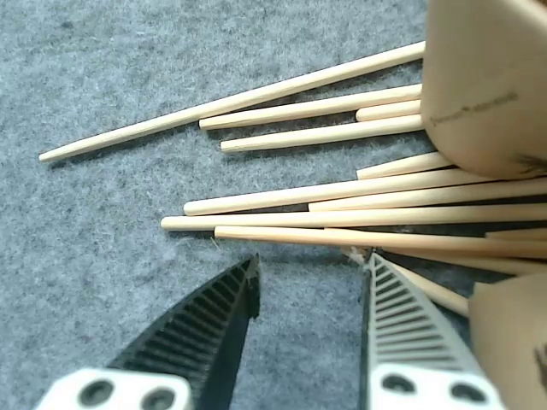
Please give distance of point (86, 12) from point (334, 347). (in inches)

About 7.2 inches, straight-line.

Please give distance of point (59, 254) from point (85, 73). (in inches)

About 3.2 inches, straight-line.

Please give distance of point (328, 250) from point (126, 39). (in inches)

About 5.0 inches, straight-line.

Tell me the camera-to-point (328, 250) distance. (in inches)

Approximately 5.5 inches.

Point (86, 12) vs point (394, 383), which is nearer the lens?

Point (394, 383) is nearer.

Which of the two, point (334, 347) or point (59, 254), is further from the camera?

Point (59, 254) is more distant.

